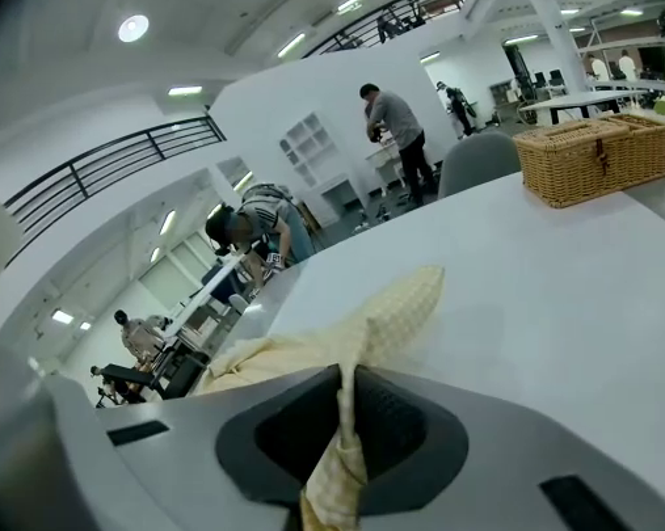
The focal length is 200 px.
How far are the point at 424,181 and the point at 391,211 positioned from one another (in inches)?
23.85

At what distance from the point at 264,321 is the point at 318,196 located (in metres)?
3.424

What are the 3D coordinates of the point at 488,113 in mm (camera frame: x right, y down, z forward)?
(3838, -3928, 3402)

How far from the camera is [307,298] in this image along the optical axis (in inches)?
17.38

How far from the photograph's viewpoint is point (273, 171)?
3.854m

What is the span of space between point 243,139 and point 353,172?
2481mm

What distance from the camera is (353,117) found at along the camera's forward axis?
2.925m

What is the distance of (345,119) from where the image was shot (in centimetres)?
297.3

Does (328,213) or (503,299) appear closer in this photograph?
(503,299)

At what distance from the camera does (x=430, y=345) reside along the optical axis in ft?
0.635

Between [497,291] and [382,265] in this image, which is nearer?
[497,291]

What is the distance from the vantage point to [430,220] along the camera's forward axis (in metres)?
0.384

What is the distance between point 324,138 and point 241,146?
1.913 m

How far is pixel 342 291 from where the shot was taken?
379 millimetres

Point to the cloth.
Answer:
(390, 312)

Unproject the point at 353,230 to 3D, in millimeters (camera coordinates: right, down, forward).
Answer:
(301, -518, 2846)

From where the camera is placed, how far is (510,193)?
285mm

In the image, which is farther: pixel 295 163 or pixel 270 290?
pixel 295 163
